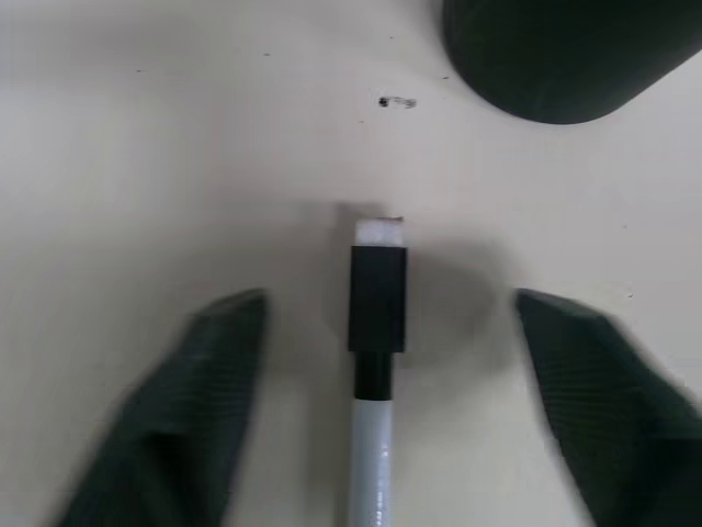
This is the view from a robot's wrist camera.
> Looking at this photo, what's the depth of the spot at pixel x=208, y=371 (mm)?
Around 68 mm
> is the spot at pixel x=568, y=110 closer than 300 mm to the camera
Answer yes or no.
Yes
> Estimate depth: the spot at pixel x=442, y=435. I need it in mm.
Around 95 mm
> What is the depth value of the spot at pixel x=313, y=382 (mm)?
Around 96 mm
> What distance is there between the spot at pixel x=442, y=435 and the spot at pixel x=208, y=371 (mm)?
Around 54 mm
